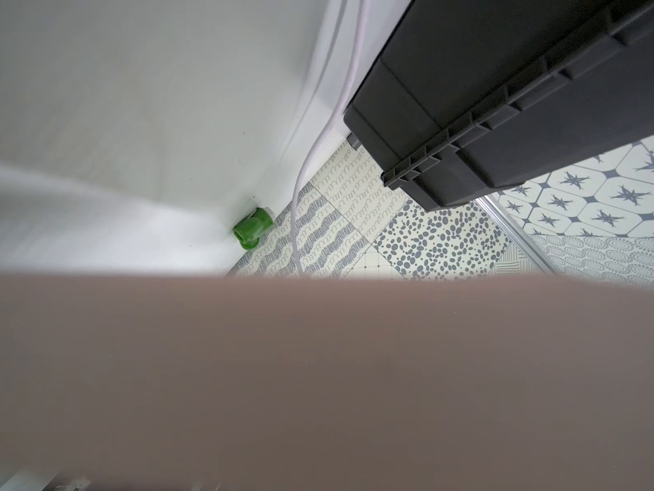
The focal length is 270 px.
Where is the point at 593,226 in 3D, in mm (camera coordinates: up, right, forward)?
(42, 618, 672)

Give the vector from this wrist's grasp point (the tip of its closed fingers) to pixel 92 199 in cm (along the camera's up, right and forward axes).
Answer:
(6.0, -5.7, -2.7)

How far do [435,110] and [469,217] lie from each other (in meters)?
0.710

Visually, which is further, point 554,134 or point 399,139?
point 399,139

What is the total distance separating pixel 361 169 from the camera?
0.812 m

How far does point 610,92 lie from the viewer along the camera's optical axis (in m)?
0.173

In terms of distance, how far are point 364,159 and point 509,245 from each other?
534 millimetres

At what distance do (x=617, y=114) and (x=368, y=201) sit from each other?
643 millimetres

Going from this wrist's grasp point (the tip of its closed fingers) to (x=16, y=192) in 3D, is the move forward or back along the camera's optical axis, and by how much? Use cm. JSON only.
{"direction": "back", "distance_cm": 4.6}

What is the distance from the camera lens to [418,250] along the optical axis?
2.782 ft

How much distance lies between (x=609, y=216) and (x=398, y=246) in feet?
1.484

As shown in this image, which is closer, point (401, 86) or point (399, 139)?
point (401, 86)

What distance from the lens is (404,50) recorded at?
234 millimetres

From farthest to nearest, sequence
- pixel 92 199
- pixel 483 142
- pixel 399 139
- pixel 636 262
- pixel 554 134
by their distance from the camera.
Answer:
pixel 636 262 → pixel 399 139 → pixel 483 142 → pixel 554 134 → pixel 92 199

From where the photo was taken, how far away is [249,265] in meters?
0.766

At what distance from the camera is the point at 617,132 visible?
18.9 cm

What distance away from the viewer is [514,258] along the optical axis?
90.6 centimetres

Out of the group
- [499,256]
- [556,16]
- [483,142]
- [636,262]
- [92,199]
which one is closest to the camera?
[92,199]

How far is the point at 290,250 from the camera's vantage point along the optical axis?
78.3 centimetres

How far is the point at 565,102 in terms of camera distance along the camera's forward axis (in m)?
0.189

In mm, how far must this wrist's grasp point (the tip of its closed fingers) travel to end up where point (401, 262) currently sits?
777

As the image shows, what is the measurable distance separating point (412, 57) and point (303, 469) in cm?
27.2

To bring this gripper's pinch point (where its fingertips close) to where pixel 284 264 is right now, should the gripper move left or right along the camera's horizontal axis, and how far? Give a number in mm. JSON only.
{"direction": "left", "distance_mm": 118}

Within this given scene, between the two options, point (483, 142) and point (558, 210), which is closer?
point (483, 142)

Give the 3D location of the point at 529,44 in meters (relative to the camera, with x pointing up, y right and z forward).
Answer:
(0.118, 0.126, 0.176)

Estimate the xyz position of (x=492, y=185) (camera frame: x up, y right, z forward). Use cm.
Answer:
(5.5, 16.3, 28.0)

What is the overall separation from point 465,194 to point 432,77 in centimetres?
12.8
